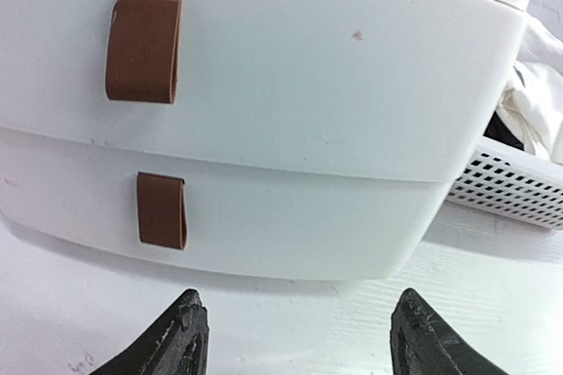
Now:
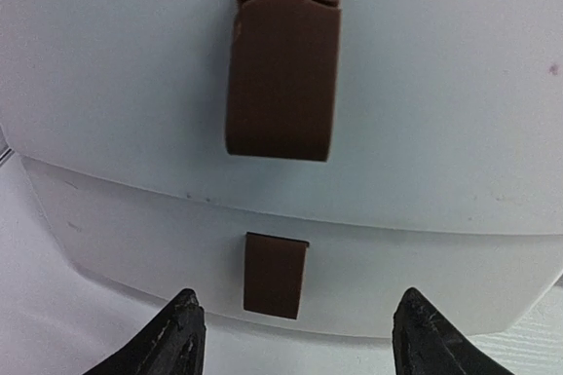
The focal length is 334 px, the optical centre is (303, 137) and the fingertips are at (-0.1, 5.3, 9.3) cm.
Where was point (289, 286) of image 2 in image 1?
[173, 219]
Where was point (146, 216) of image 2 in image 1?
[66, 166]
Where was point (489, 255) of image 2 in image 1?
[339, 196]
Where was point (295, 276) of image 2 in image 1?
[176, 209]
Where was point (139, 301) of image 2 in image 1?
[67, 254]
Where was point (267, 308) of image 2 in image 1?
[158, 240]
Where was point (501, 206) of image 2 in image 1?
[330, 148]
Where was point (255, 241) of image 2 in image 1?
[144, 179]
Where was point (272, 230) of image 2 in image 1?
[156, 169]
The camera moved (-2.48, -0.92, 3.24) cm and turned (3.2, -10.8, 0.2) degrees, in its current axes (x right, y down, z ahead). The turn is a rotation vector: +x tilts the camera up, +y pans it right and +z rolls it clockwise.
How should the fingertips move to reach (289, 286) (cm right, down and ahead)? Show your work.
Match in image 1: (173, 219)
Lens distortion: too large to triangulate
Depth by eye ≈ 11.2 cm
Right of the camera ≈ -0.5 cm
Down from the camera ≈ 5.4 cm
From the fingertips = (right, down, depth) - fingertips = (-0.5, 5.4, 11.2) - (-0.1, 5.3, 9.3) = (-0.4, 0.1, 1.9) cm
Is that point where the fingertips would close? no
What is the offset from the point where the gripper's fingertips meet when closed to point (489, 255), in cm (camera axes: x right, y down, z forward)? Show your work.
Match in image 1: (339, 196)
Lens distortion: too large to triangulate
Depth by eye ≈ 10.7 cm
Right of the camera ≈ 7.0 cm
Down from the camera ≈ 4.5 cm
From the fingertips = (right, down, depth) - fingertips = (7.0, 4.5, 10.7) - (-0.1, 5.3, 9.3) = (7.1, -0.8, 1.4) cm
Is that point where the fingertips would close? no
